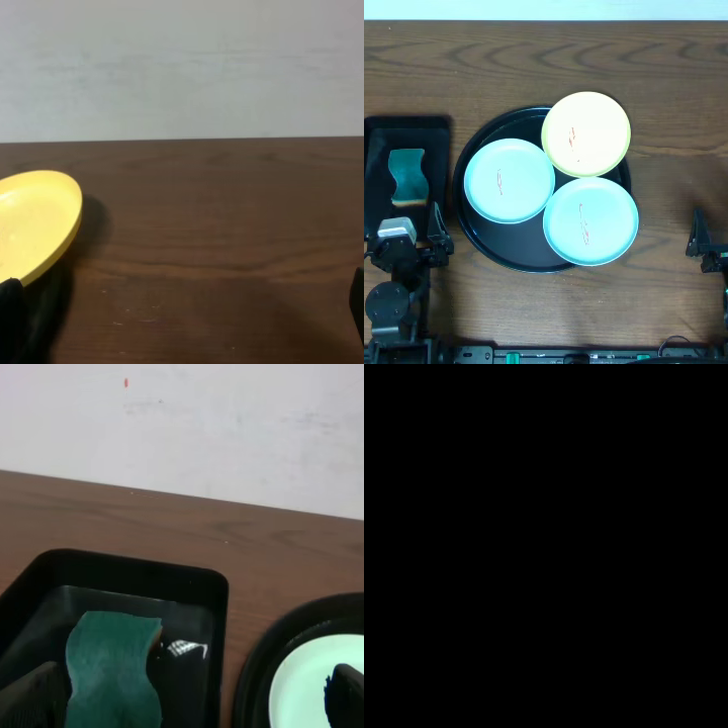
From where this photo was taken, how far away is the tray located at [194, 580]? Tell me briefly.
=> Close to 362 mm.
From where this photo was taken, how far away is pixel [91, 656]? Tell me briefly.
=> Close to 270 mm.
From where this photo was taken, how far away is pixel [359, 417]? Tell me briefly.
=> Close to 516 mm.
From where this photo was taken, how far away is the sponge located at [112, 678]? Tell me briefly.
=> Close to 255 mm.
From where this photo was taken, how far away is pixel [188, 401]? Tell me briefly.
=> Close to 543 mm.
